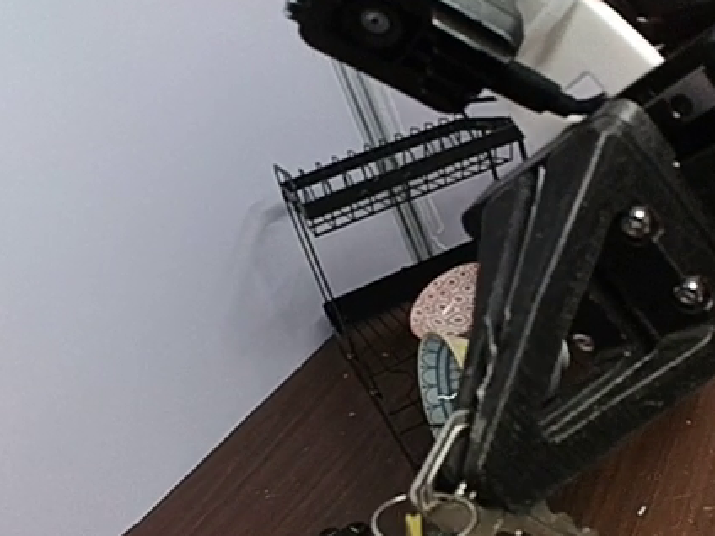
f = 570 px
[request] What's the camera's distance to the point at (289, 144), in centimetres?
[reply] 80.7 centimeters
[request] depth from camera for the point at (110, 378)
Use centimetres.
[reply] 61.6 centimeters
[request] At what distance from the camera does the point at (360, 467) appear, in centimetres?
[reply] 56.4 centimeters
[request] What is the Euclidean distance between the point at (289, 144) and the point at (37, 412), in centimetres?
[reply] 49.4 centimeters
[request] The point at (479, 39) and the point at (37, 412): which one is nearer to the camera?
[reply] the point at (479, 39)
